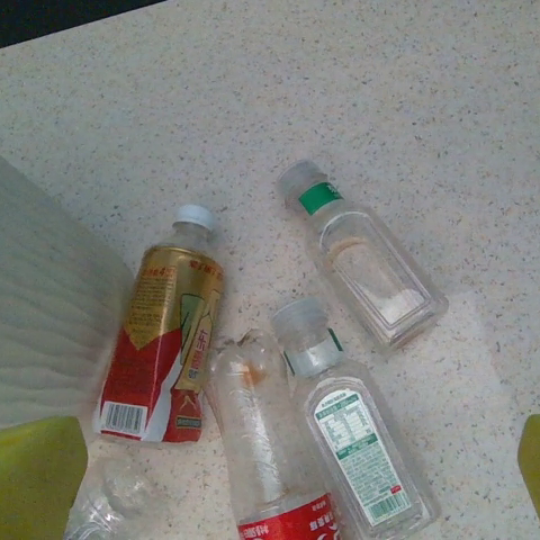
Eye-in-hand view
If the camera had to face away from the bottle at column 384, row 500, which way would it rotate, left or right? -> left
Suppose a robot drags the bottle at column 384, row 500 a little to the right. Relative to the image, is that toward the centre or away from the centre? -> away from the centre
